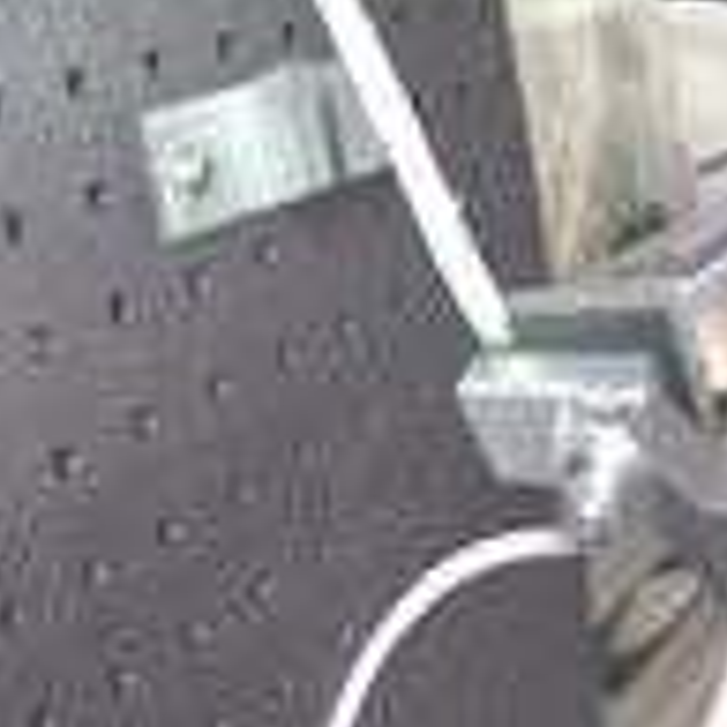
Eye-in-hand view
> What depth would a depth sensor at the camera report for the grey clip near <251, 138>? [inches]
9.1
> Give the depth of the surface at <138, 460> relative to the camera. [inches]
8.4
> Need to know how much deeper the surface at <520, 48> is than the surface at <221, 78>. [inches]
10.6
